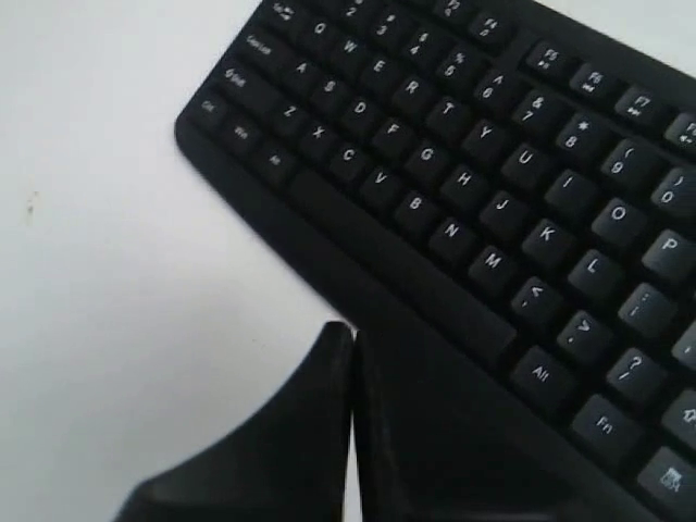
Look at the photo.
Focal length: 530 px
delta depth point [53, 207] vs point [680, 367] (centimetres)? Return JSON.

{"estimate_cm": 13.1}

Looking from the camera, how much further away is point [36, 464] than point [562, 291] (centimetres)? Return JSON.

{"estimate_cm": 8.2}

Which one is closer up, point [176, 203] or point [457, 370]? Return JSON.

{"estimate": "point [457, 370]"}

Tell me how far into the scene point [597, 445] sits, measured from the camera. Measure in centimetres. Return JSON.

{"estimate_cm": 17.7}

